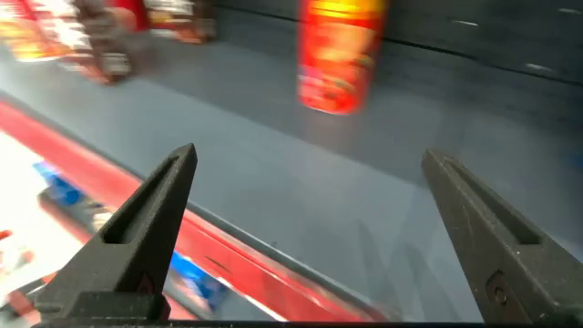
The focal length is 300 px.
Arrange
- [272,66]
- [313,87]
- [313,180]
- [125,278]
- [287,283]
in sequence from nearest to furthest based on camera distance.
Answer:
[125,278], [287,283], [313,180], [313,87], [272,66]

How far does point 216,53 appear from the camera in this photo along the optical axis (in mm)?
491

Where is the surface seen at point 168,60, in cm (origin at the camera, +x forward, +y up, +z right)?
(47.5, 16.5, -19.4)

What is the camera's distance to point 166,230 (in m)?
0.093

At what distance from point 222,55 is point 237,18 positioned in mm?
68

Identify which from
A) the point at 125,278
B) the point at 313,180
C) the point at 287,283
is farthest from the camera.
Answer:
the point at 313,180

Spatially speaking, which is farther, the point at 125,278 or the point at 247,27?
the point at 247,27

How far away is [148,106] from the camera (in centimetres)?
38.6

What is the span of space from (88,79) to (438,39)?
490mm

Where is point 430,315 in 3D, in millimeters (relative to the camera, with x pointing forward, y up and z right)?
(205, -104, 96)

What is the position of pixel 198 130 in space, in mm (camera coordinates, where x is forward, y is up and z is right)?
(347, 39, -107)

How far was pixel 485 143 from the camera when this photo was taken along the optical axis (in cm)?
33.3

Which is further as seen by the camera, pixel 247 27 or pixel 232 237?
pixel 247 27

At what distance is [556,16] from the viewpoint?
31.8 centimetres

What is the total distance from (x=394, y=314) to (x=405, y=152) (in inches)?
6.60

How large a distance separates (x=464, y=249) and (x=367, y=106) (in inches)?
11.89

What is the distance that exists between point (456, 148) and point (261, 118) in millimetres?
223

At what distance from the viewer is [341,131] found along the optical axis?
342 millimetres

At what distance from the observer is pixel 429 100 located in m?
0.392

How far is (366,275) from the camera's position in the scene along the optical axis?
0.224m

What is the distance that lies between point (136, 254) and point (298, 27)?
44.4 cm

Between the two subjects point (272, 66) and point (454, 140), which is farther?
point (272, 66)

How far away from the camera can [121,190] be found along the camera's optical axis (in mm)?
306
